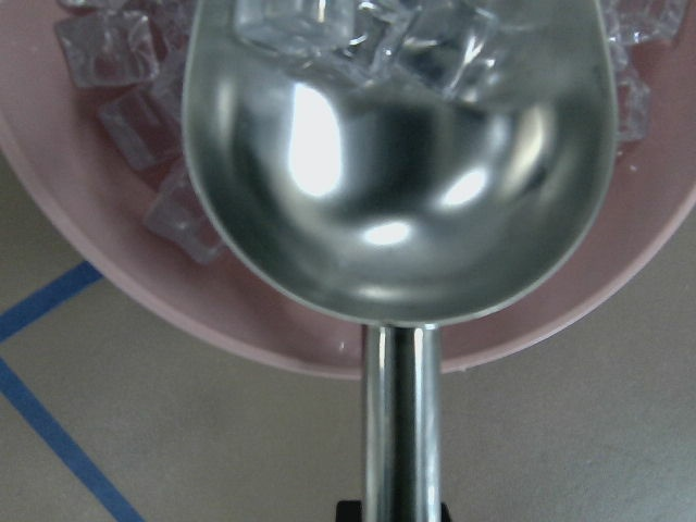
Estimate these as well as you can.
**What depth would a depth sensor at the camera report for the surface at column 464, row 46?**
around 12.7 centimeters

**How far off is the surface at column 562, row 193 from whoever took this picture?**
around 12.1 centimeters

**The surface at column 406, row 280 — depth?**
around 11.9 centimeters

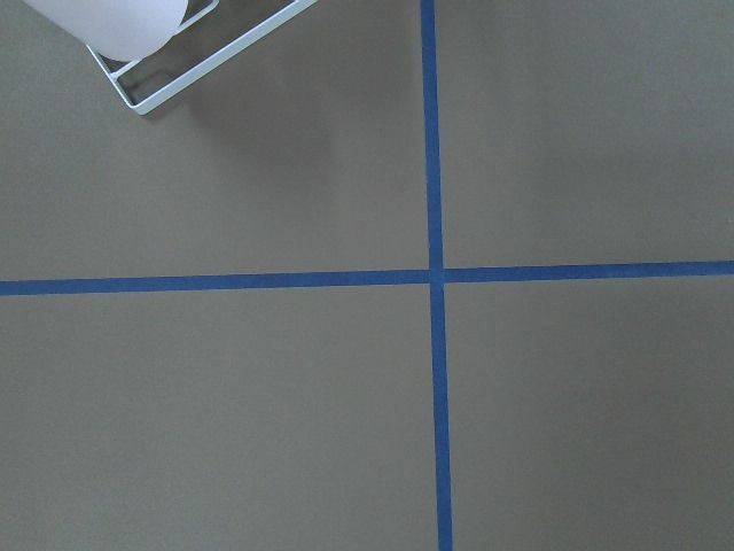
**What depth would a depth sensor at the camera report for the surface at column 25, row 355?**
around 37.0 centimeters

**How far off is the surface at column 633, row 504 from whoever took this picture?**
around 36.4 centimeters

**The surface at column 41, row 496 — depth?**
around 36.8 centimeters

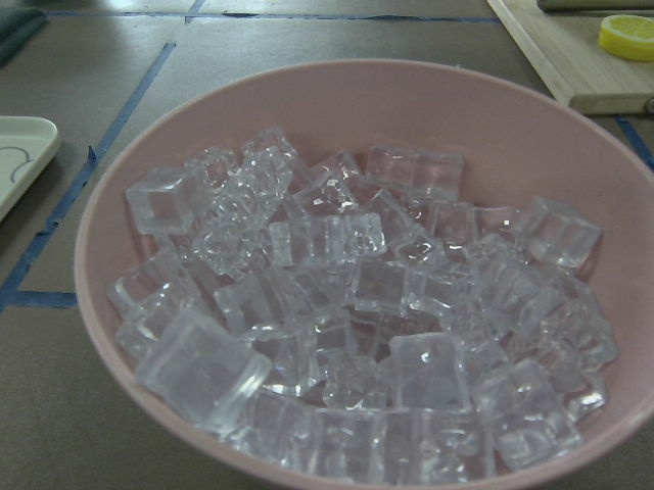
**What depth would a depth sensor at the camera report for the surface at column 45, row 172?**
around 33.7 centimeters

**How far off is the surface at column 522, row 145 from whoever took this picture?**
around 22.2 centimeters

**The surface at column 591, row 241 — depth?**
around 19.2 centimeters

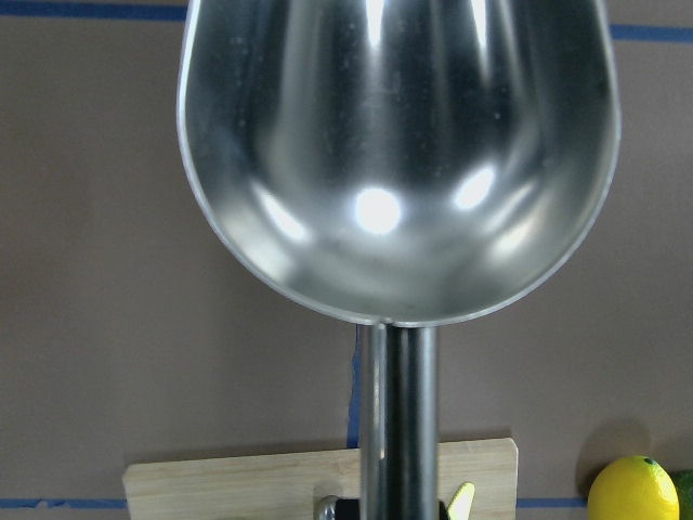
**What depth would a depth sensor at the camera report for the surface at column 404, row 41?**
around 13.8 centimeters

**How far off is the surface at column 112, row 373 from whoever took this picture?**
around 40.2 centimeters

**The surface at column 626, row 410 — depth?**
around 43.2 centimeters

